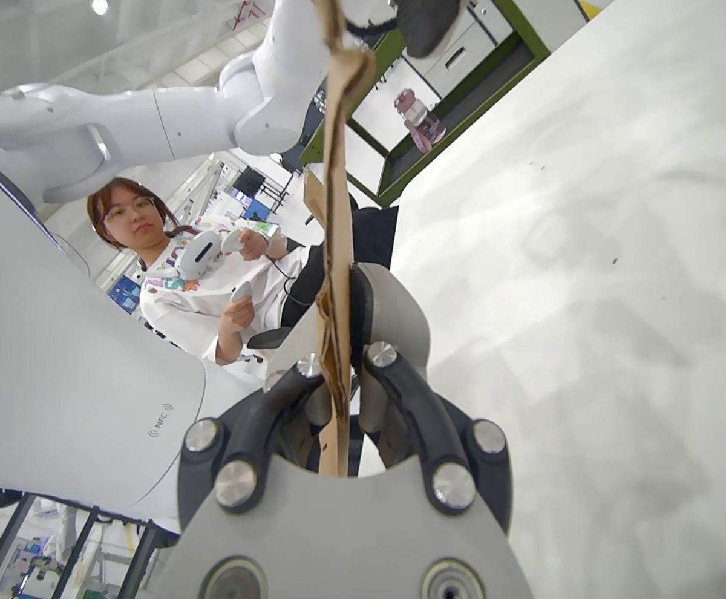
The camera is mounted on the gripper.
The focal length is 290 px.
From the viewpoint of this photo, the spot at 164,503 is 0.340 m away.
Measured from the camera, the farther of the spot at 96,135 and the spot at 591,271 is the spot at 96,135.
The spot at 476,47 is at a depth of 1.054 m.
